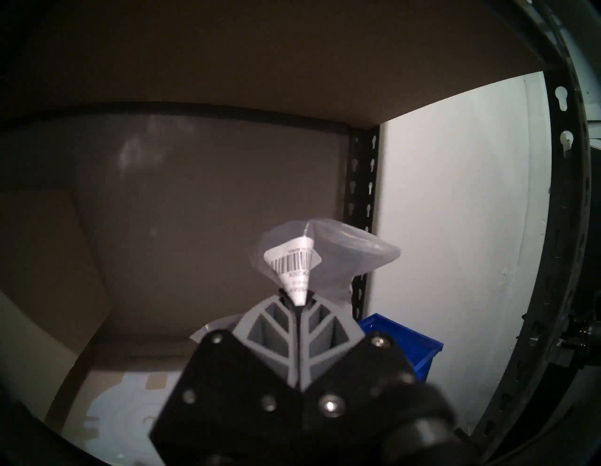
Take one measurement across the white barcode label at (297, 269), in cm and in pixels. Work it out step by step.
Real size ≈ 2.6 cm
Edge pixels: (280, 281), (319, 255)
Apparent size = √((319 − 280)² + (281 − 255)²) = 47 px
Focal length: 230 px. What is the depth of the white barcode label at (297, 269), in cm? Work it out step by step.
Depth = focal length × real size ÷ apparent size = 230 × 2.6 ÷ 47 = 12.7 cm
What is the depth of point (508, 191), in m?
0.563
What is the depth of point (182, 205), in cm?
32.6
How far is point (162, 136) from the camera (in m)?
0.297
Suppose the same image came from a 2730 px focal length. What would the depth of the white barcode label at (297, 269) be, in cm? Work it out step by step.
Depth = focal length × real size ÷ apparent size = 2730 × 2.6 ÷ 47 = 151.0 cm
